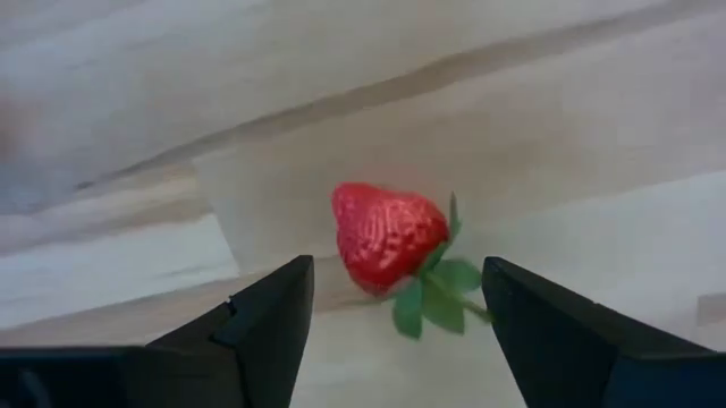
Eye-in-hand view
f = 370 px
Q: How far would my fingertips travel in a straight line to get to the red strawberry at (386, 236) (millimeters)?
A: From the end effector fingertips to the red strawberry at (386, 236) it is 11 mm.
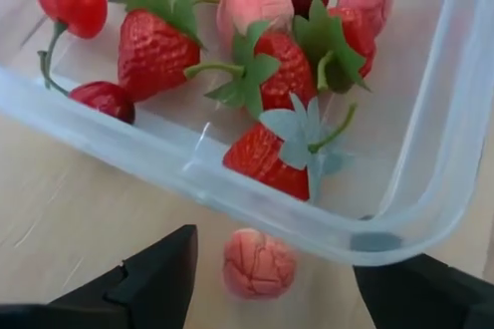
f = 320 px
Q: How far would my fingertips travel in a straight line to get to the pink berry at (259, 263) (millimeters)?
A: From the end effector fingertips to the pink berry at (259, 263) it is 10 mm.
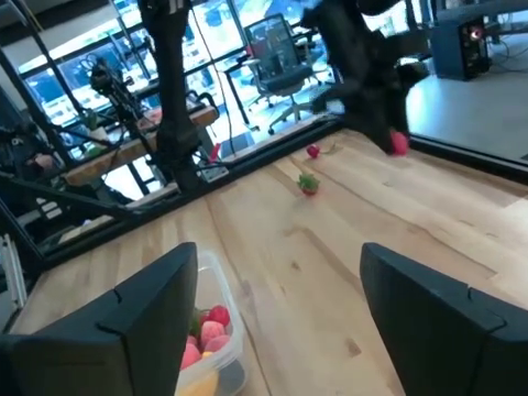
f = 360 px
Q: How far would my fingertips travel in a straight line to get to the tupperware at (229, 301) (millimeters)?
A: From the end effector fingertips to the tupperware at (229, 301) it is 268 mm.
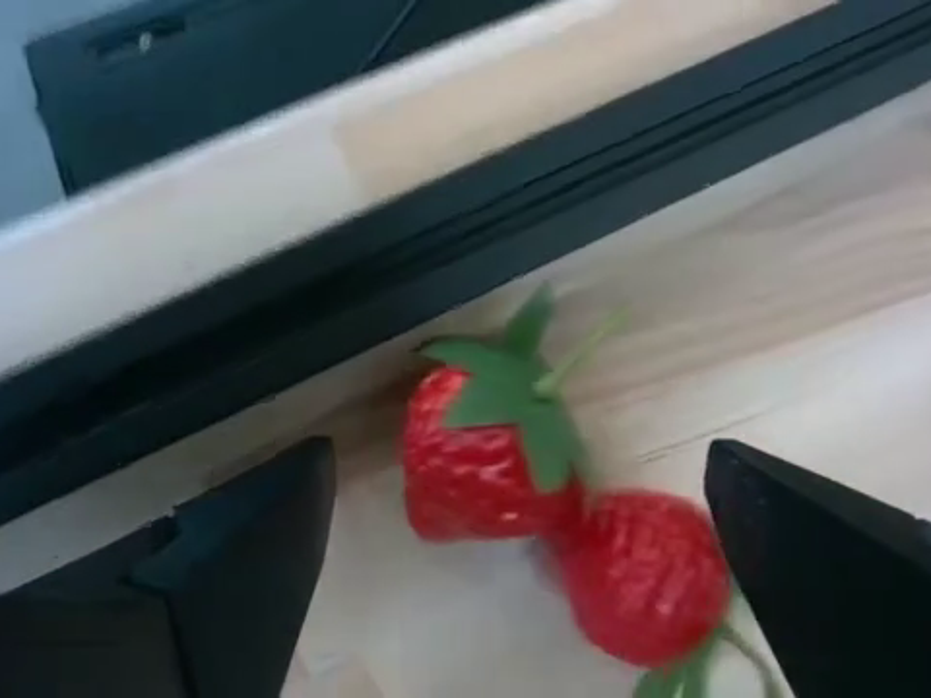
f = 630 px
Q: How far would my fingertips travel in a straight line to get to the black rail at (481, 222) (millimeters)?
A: From the end effector fingertips to the black rail at (481, 222) it is 42 mm.
